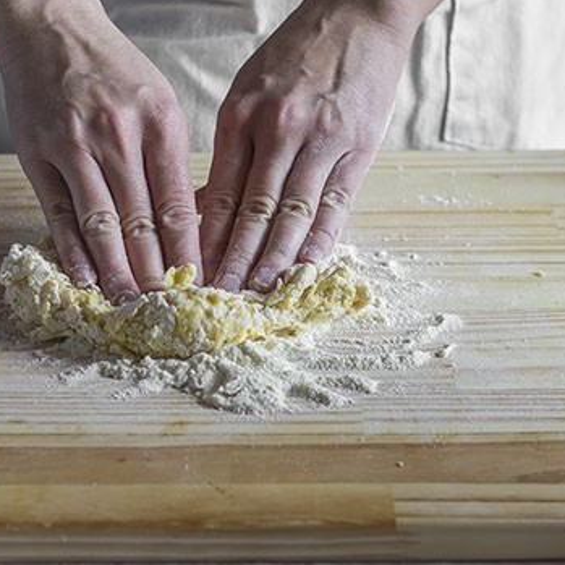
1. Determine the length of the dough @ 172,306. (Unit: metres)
Roughly 0.22 m.
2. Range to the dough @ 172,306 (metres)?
Roughly 1.45 m.
